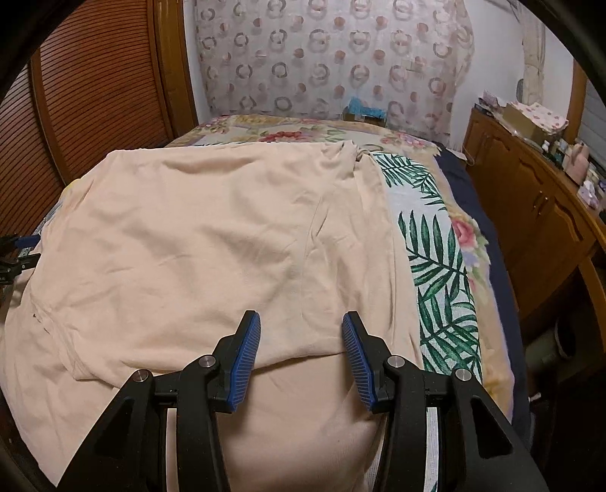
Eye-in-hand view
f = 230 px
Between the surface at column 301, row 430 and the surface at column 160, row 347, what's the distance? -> 84 mm
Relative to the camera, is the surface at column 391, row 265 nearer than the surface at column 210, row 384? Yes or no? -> no
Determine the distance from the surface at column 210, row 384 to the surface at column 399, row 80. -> 1968 mm
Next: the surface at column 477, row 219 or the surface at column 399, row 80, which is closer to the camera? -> the surface at column 477, row 219
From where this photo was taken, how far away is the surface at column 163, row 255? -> 146 mm
